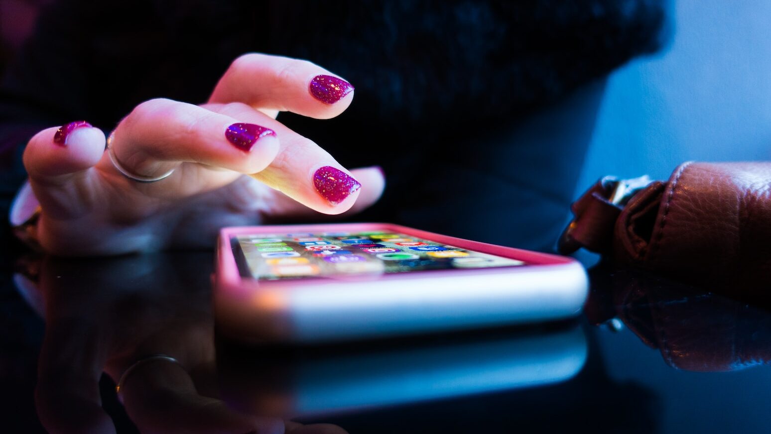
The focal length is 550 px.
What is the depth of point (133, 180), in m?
0.16
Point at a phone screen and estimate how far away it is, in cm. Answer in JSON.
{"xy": [351, 256], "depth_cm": 12.1}
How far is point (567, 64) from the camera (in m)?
0.23
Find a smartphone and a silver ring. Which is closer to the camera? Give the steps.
Smartphone: at (380, 284), depth ~ 8.9 cm
Silver ring: at (127, 172), depth ~ 16.1 cm
Comparison: 8.9 < 16.1
Closer to the camera: smartphone
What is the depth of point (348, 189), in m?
0.13
